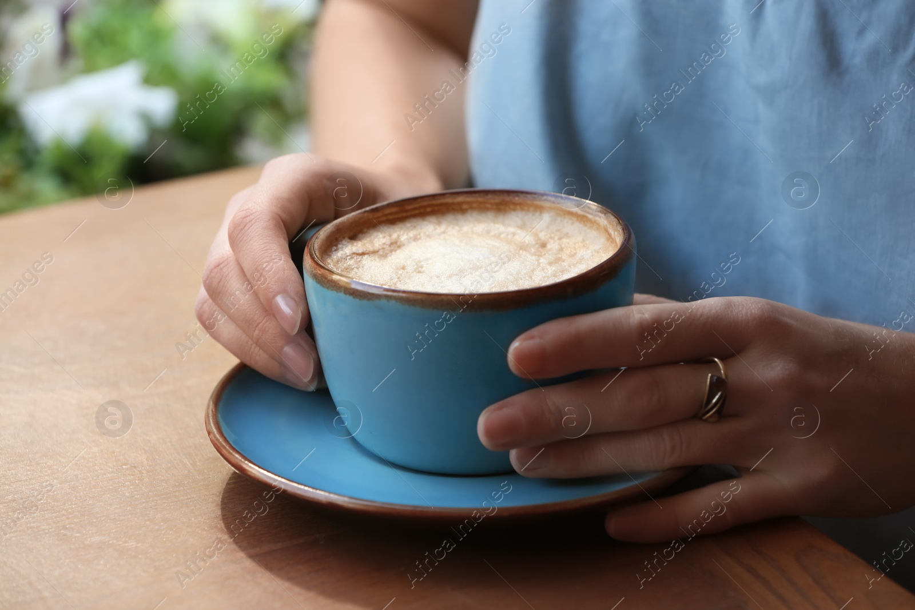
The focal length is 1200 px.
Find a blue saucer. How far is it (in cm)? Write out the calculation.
Location: (370, 481)
Endpoints: (206, 422), (678, 477)
Span in the image = sqrt((678 - 206)^2 + (477 - 422)^2) = 475 px
True span ≈ 15.3 cm
Depth = focal length * true span / span in the image = 1200 * 15.3 / 475 = 38.7 cm
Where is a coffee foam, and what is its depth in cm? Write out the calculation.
Location: (477, 250)
Endpoints: (323, 258), (620, 242)
Span in the image = sqrt((620 - 323)^2 + (258 - 242)^2) = 297 px
True span ≈ 10.3 cm
Depth = focal length * true span / span in the image = 1200 * 10.3 / 297 = 41.6 cm
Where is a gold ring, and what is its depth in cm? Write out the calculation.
Location: (713, 393)
Endpoints: (709, 421), (719, 361)
Span in the image = sqrt((719 - 709)^2 + (421 - 361)^2) = 61 px
True span ≈ 1.9 cm
Depth = focal length * true span / span in the image = 1200 * 1.9 / 61 = 37.4 cm
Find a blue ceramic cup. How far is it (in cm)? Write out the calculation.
Location: (440, 338)
Endpoints: (336, 401), (624, 222)
Span in the image = sqrt((624 - 336)^2 + (401 - 222)^2) = 339 px
True span ≈ 10.5 cm
Depth = focal length * true span / span in the image = 1200 * 10.5 / 339 = 37.2 cm
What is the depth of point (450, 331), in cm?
35.6
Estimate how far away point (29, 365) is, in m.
0.516
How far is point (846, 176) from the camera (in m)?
0.474
